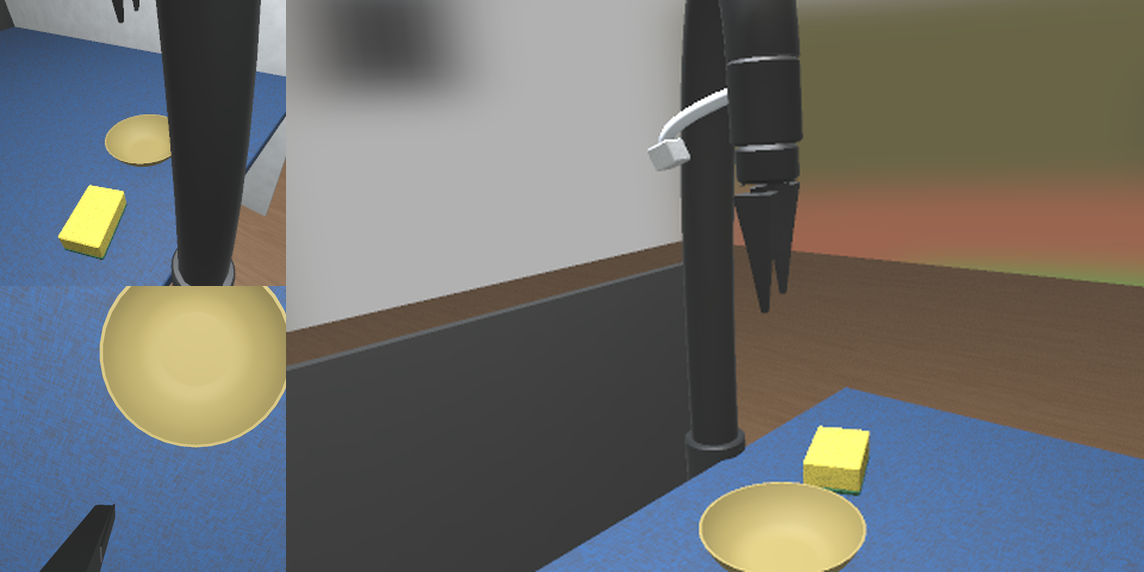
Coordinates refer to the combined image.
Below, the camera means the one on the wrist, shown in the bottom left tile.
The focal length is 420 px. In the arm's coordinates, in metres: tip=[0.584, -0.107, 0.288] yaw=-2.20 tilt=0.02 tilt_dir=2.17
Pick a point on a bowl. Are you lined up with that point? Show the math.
Bowl: at (196, 359)
Spot straight below the gripper: (197, 350)
Offset right in the image ≈ 0.000 m
Offset up in the image ≈ -0.010 m
Image right, in the arm's axes = (cos(yaw), sin(yaw)) = (cos(-2.20), sin(-2.20)) = (-0.589, -0.808)
Image up, in the arm's axes = (-sin(yaw), cos(yaw)) = (0.808, -0.589)
Move = offset right × image right + offset up × image up = 0.000 × (-0.589, -0.808) + (-0.010) × (0.808, -0.589) = (-0.008, 0.006) m
New position = tip + move = (0.584, -0.107) + (-0.008, 0.006) = (0.576, -0.101) m
Length of the move = √((-0.008)² + 0.006²) = 0.010 m
Lined up (within 0.02 m)? 0.010 < 0.02, so yes
